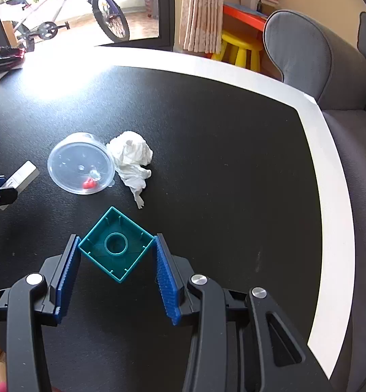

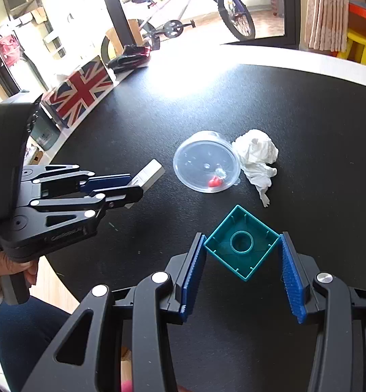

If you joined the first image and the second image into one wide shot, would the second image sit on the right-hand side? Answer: No
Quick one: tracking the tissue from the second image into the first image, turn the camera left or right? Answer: Left
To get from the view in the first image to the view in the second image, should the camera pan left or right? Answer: Left
